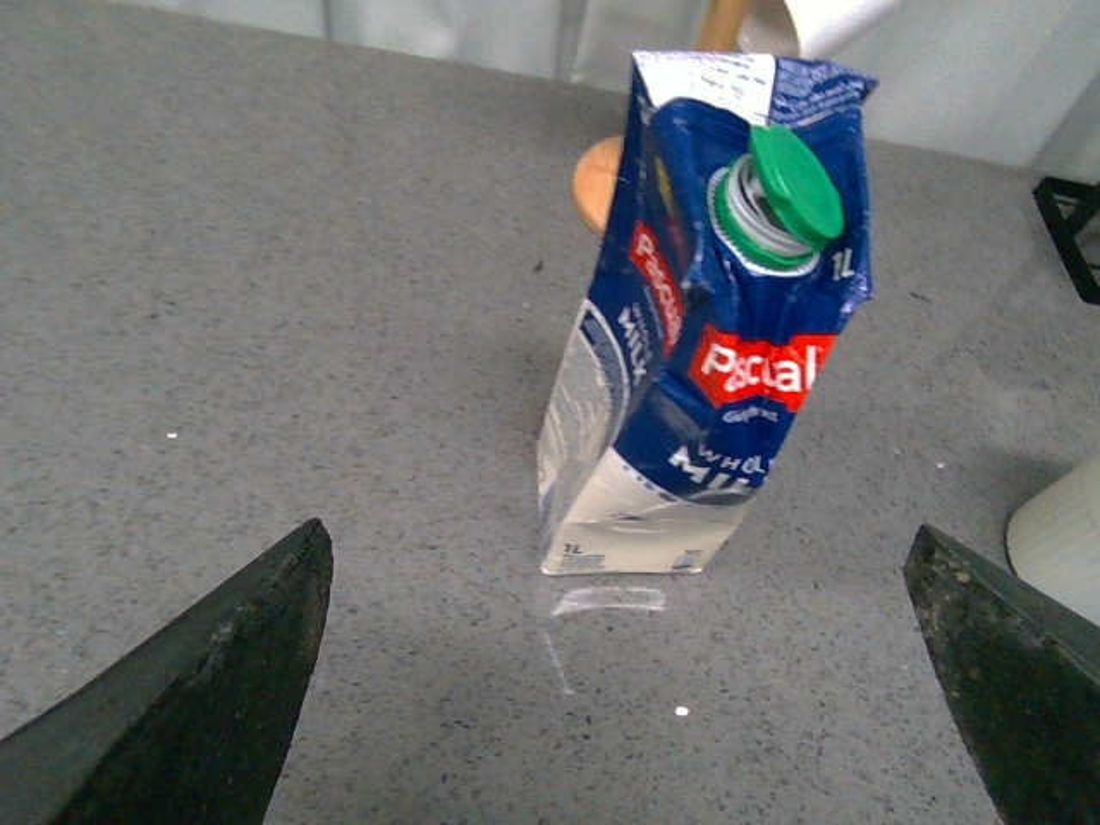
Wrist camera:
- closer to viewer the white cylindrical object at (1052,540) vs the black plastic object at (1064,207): The white cylindrical object
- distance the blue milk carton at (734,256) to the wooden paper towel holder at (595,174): 32.6 cm
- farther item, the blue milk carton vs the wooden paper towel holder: The wooden paper towel holder
